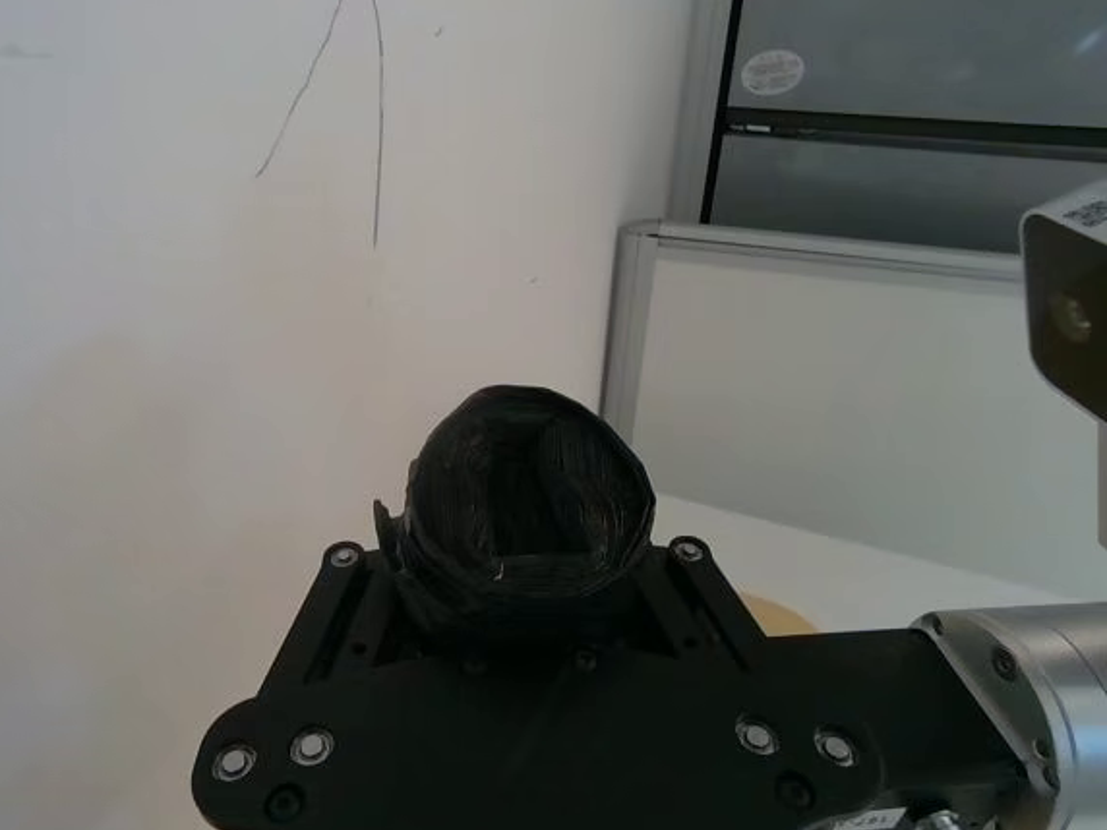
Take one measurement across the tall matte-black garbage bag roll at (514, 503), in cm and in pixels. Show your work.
Physical span ≈ 4.7 cm
Opposite edges: (514, 387), (514, 639)
Span in pixels = 639 - 387 = 252 px
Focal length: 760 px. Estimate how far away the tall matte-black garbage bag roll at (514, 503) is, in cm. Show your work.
Depth = focal length * physical span / span in pixels = 760 * 4.7 / 252 = 14.2 cm
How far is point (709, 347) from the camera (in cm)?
99.4
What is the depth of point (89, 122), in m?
0.212
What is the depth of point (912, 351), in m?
0.907
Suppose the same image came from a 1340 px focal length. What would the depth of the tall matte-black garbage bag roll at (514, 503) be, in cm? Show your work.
Depth = focal length * physical span / span in pixels = 1340 * 4.7 / 252 = 25.0 cm
